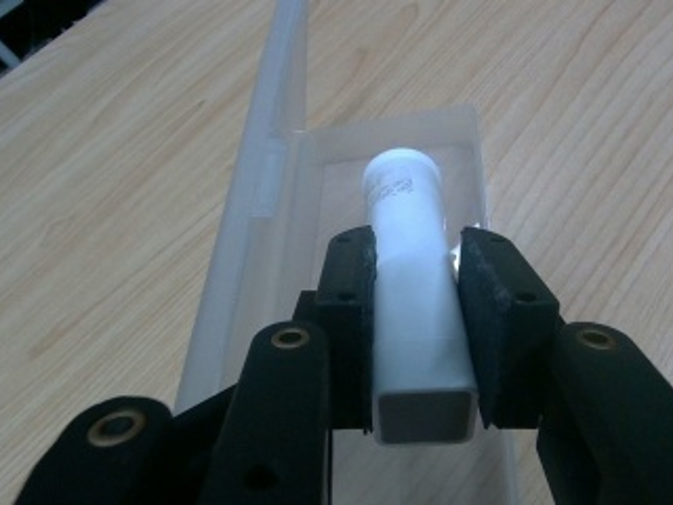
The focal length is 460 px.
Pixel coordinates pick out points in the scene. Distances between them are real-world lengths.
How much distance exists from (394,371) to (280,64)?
0.08 meters

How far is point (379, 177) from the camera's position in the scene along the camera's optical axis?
14.8 cm

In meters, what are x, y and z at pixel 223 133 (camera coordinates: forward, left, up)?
(0.246, 0.058, 0.063)

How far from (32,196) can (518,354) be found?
28.3cm

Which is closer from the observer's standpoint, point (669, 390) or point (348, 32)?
point (669, 390)

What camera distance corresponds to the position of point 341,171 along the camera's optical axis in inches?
8.06

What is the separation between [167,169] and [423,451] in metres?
0.19

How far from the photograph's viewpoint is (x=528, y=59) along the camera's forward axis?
8.14 inches

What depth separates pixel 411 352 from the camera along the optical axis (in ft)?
0.28

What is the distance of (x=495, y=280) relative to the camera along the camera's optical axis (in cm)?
7.7

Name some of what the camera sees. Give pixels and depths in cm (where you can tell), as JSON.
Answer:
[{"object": "clear plastic case", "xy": [350, 190]}, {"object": "white plastic tube", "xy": [413, 285], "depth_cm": 9.7}]

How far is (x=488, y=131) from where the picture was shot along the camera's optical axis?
7.57 inches

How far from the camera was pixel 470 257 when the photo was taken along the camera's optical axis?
9.2 cm

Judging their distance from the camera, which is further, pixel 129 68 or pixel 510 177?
pixel 129 68

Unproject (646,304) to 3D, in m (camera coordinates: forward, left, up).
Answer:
(0.137, -0.099, -0.016)

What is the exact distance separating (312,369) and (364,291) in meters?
0.02

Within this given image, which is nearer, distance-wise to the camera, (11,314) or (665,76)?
(665,76)

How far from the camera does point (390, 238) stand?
0.380 ft
